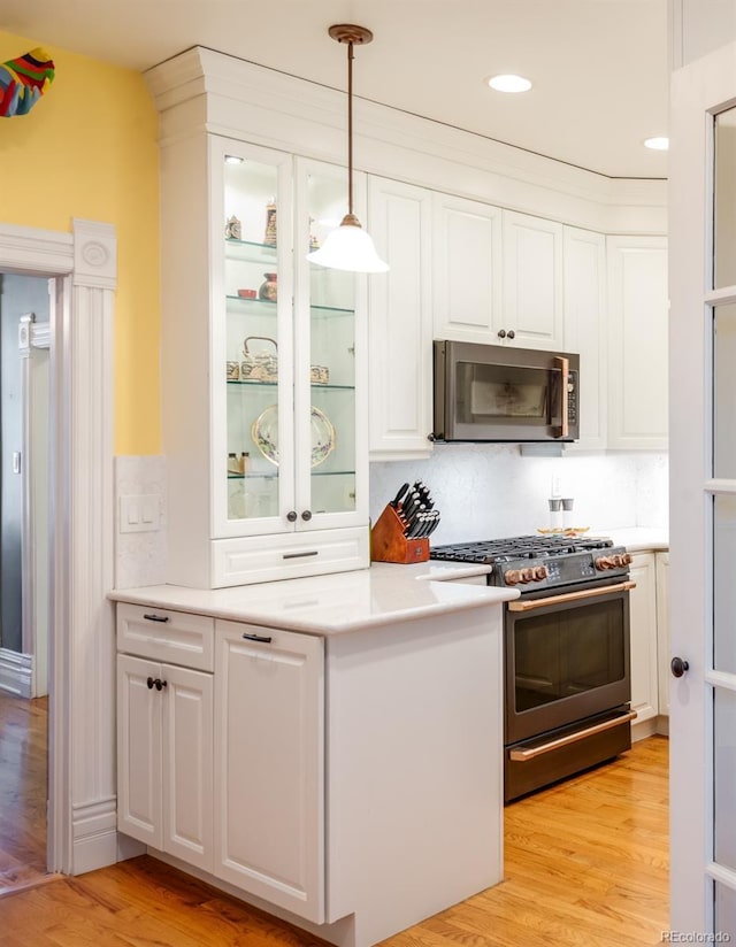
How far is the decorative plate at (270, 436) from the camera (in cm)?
324.0
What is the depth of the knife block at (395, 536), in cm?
370.1
